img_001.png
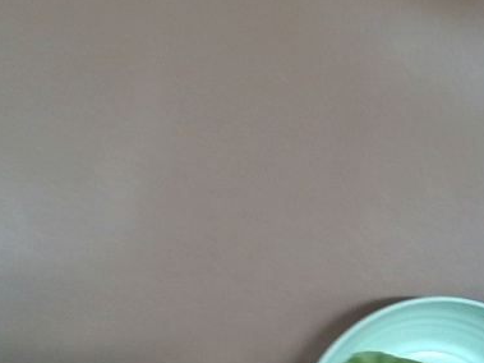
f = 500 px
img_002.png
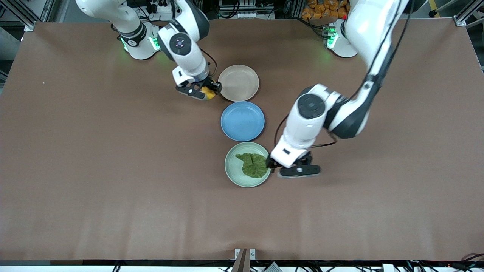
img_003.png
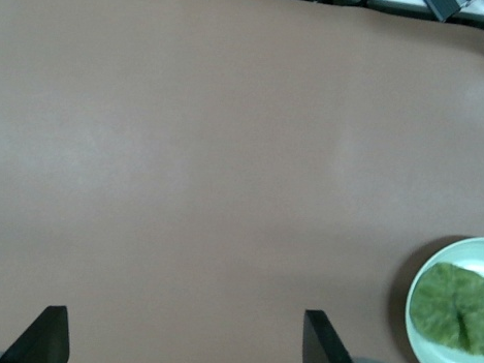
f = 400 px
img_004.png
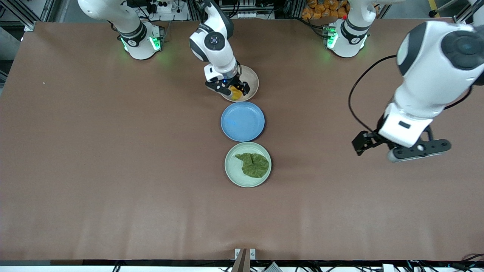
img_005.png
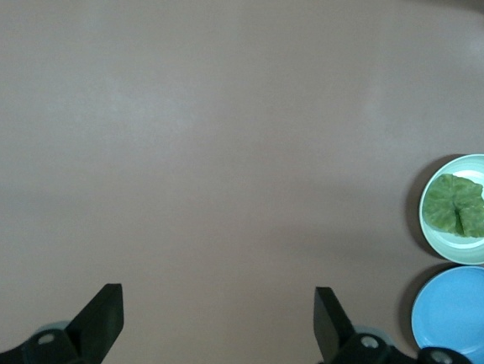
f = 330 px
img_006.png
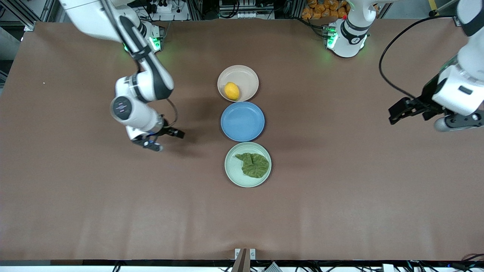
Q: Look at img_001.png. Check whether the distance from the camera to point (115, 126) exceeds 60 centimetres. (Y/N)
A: N
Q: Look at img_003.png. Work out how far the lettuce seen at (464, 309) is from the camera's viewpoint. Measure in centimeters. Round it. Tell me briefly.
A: The depth is 53 centimetres.
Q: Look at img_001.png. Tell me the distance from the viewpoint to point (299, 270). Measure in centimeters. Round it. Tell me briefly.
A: Approximately 33 centimetres.
